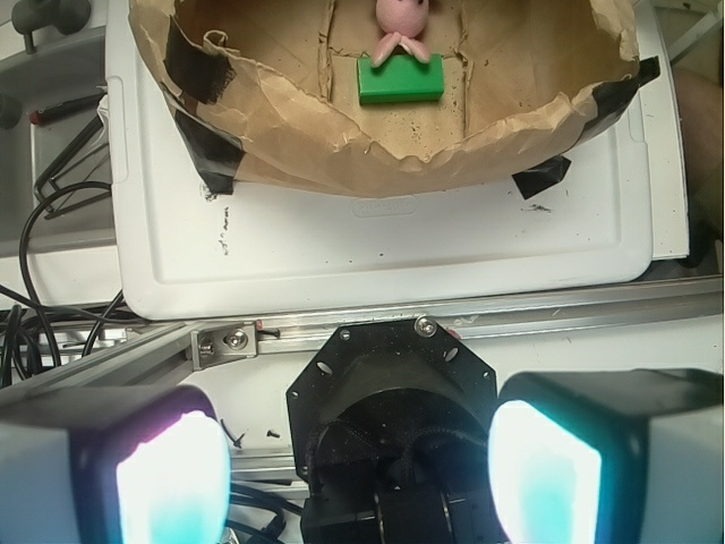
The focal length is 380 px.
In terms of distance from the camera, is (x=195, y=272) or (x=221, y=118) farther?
(x=195, y=272)

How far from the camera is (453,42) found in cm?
27.3

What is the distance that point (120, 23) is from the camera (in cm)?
29.0

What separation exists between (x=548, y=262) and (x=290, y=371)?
22.4 centimetres

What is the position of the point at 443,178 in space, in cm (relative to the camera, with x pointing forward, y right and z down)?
(17.1, 4.6, -4.5)

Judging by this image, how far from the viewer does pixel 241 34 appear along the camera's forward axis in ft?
0.92

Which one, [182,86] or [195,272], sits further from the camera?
[195,272]

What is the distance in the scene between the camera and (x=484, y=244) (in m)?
0.29

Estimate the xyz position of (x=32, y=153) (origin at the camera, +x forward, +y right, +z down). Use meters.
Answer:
(0.412, -0.372, -0.147)

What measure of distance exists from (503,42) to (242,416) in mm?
366

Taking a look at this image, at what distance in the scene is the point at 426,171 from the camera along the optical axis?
0.16 meters

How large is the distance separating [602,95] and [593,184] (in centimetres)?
15.3

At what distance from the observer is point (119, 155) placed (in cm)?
29.3

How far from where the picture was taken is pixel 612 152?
282 millimetres

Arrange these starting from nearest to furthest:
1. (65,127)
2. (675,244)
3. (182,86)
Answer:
1. (182,86)
2. (675,244)
3. (65,127)

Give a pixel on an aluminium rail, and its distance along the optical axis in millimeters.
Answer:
(306, 333), 299 millimeters

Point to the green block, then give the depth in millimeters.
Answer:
(399, 81), 266 millimeters

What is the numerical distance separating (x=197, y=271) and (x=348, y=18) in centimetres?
23.0

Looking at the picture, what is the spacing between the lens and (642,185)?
28.0cm

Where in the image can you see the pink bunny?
(401, 17)
